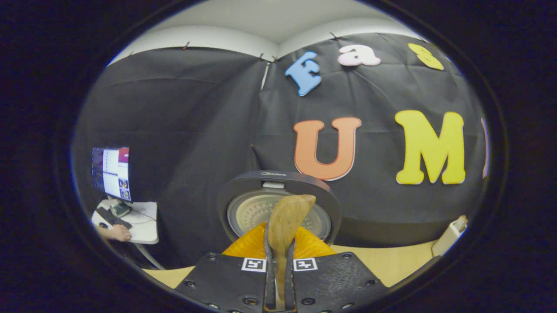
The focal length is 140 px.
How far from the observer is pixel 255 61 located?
848 millimetres

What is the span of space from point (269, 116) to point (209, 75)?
24.21 inches

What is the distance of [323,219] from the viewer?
15.6cm

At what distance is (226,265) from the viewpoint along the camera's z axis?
5.9 centimetres

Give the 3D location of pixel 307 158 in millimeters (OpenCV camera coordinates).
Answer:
(149, -65, 664)

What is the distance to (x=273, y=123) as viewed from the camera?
0.79 metres

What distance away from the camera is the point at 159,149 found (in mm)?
762

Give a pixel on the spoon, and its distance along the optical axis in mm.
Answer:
(289, 219), 103 mm

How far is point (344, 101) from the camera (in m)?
0.53

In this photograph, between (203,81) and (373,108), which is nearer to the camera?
(373,108)

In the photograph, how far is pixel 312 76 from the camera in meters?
0.63

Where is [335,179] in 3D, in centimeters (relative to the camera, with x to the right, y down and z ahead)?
(25.4, 4.7, 57.1)

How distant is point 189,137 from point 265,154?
1.735ft

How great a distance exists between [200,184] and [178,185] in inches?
7.96

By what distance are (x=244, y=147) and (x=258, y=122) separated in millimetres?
197

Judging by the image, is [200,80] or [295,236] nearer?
[295,236]

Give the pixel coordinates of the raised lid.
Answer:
[261, 184]

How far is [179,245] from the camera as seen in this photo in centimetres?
74.9

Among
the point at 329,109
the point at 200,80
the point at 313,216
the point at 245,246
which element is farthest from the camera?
the point at 200,80
